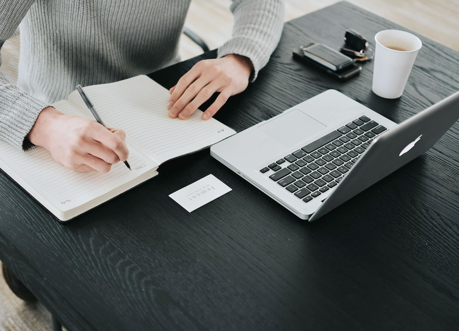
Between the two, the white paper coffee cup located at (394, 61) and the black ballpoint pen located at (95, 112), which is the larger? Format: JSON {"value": "black ballpoint pen"}
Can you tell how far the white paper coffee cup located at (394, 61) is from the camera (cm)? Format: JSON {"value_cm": 103.8}
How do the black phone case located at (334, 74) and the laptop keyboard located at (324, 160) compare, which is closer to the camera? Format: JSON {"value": "laptop keyboard"}
